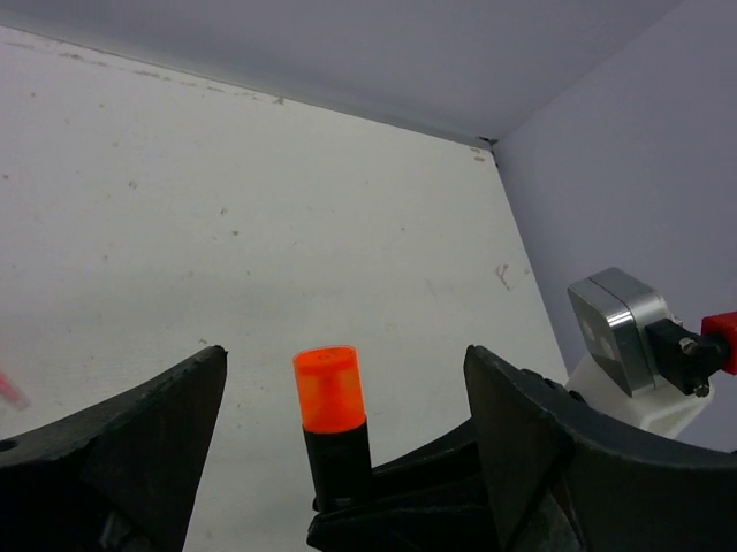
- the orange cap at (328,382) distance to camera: 0.177 m
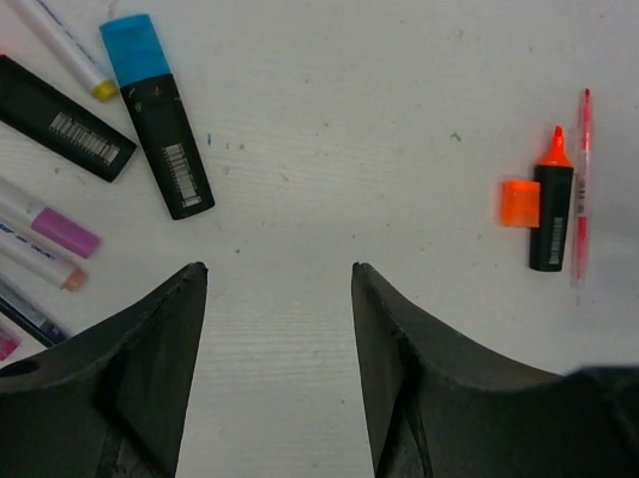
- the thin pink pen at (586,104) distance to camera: 0.334 m
